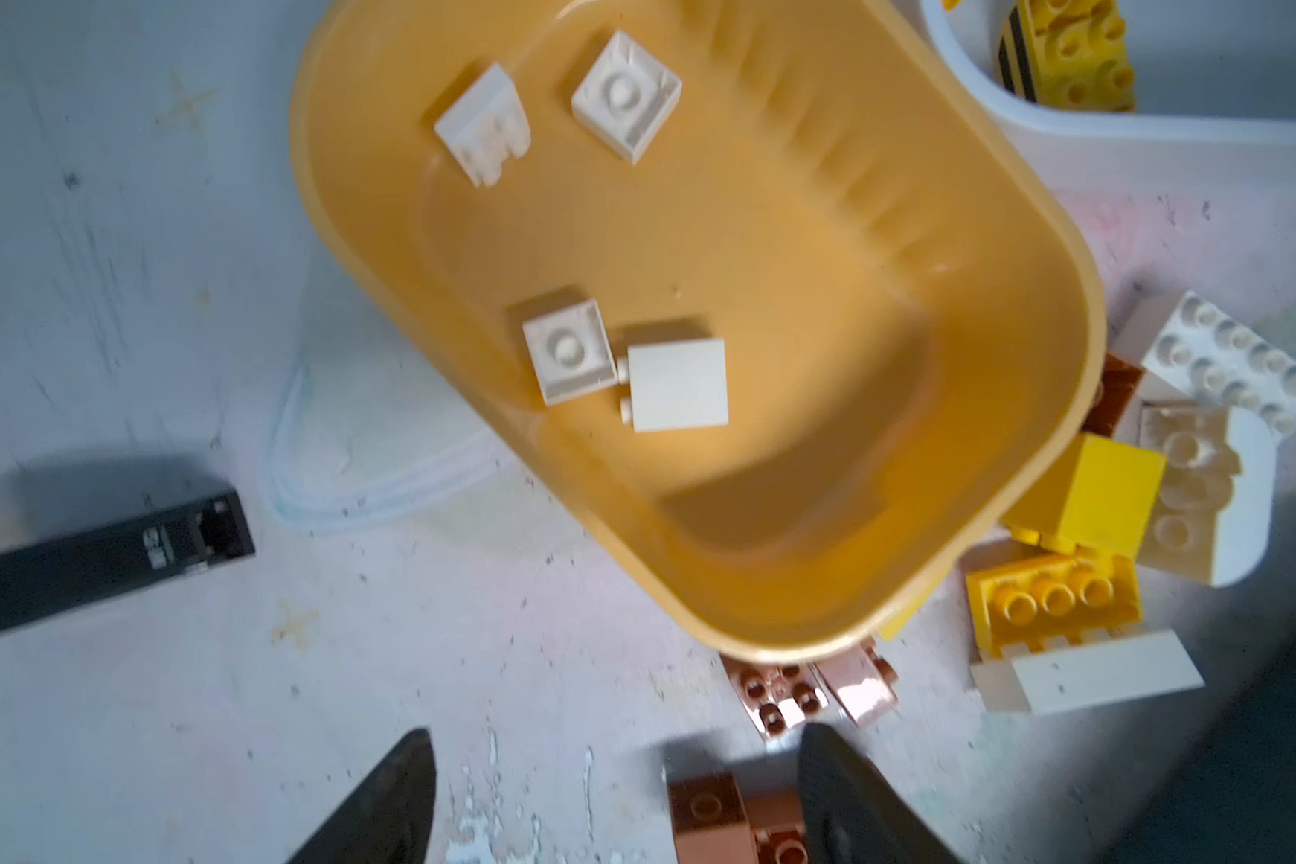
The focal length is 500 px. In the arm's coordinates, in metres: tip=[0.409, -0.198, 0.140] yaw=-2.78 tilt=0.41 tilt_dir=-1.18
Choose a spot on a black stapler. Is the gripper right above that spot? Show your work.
Black stapler: pixel (89, 560)
Spot straight below the gripper: (615, 555)
Error right in the image ≈ -0.201 m
Error up in the image ≈ 0.009 m
Image right, in the arm's axes = (cos(yaw), sin(yaw)) = (cos(-2.78), sin(-2.78)) = (-0.935, -0.354)
Image up, in the arm's axes = (-sin(yaw), cos(yaw)) = (0.354, -0.935)
Move = error right × image right + error up × image up = -0.201 × (-0.935, -0.354) + 0.009 × (0.354, -0.935) = (0.191, 0.063) m
Goal = tip + move = (0.409, -0.198) + (0.191, 0.063) = (0.600, -0.135) m
Distance to move = √(0.191² + 0.063²) = 0.201 m
Lined up (within 0.02 m)? 0.201 ≥ 0.02, so no
